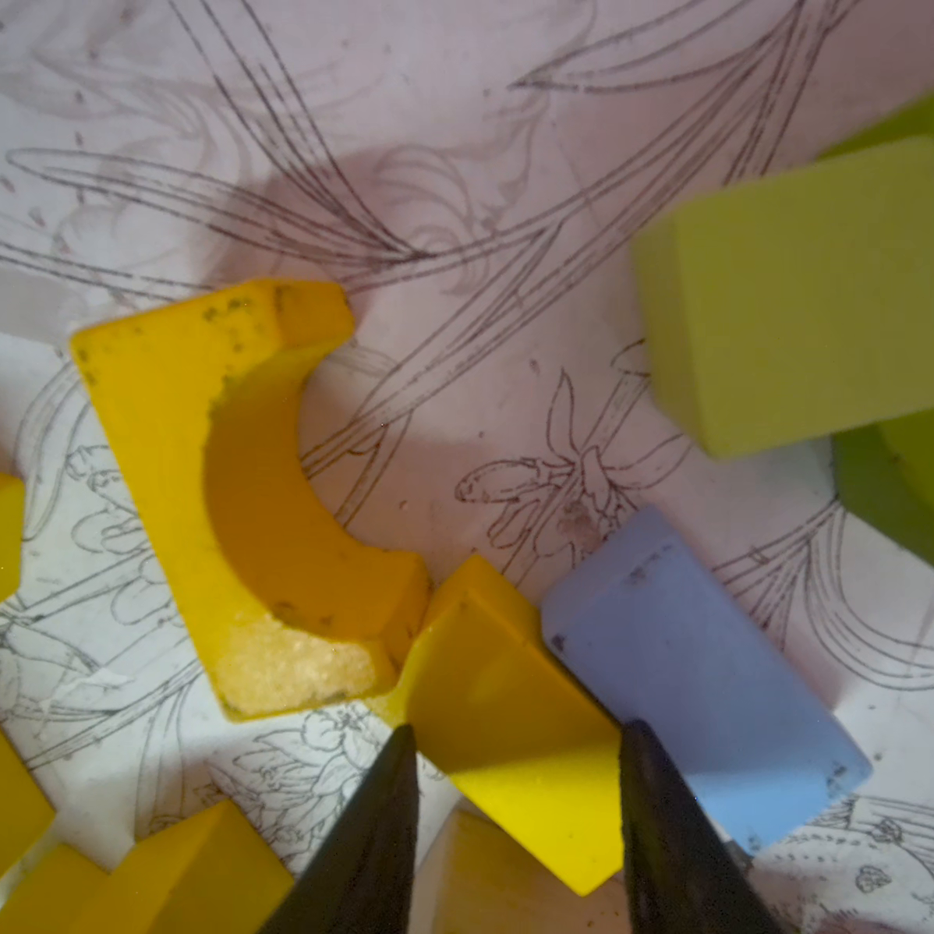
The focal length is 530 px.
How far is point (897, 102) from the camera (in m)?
0.083
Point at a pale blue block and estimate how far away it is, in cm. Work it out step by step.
Pixel: (697, 671)
Opposite edges: (587, 559), (810, 820)
Span in pixels = √((810 - 587)² + (820 - 559)²) = 343 px
True span ≈ 6.2 cm
Distance from the camera = focal length × true span / span in pixels = 530 × 6.2 / 343 = 9.6 cm
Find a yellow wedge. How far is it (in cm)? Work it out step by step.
Pixel: (494, 695)
Opposite edges: (464, 793), (575, 682)
Span in pixels = √((575 - 464)² + (793 - 682)²) = 157 px
True span ≈ 3.0 cm
Distance from the camera = focal length × true span / span in pixels = 530 × 3.0 / 157 = 10.1 cm
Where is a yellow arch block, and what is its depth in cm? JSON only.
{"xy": [260, 500], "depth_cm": 8.5}
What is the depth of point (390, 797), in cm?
7.7
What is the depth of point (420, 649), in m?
0.092
